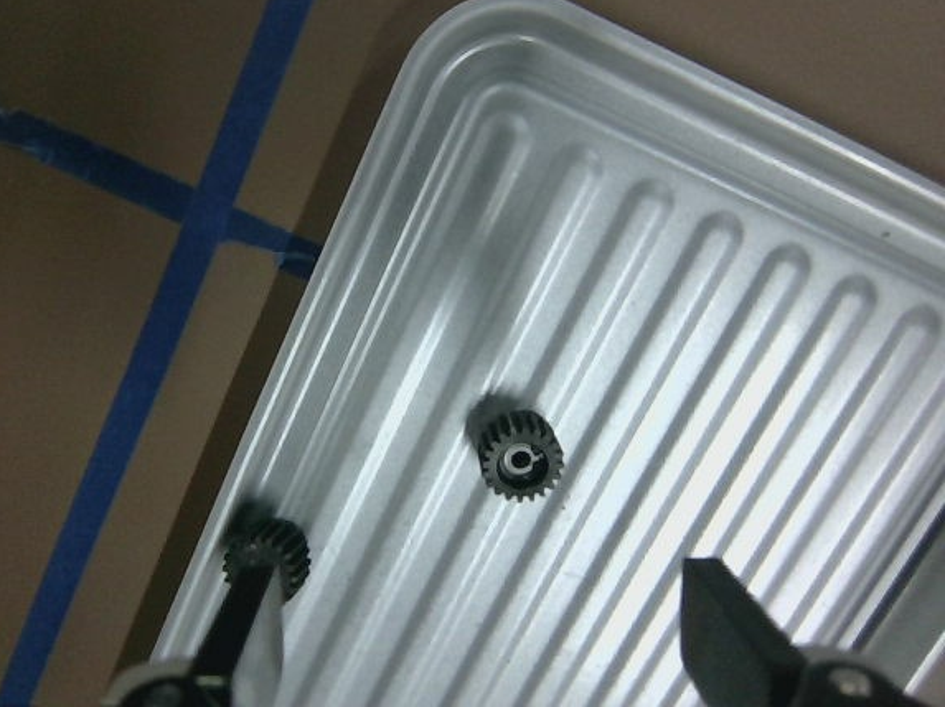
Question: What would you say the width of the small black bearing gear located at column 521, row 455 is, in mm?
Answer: 20 mm wide.

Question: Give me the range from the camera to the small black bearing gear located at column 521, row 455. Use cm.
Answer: Maybe 19.8 cm.

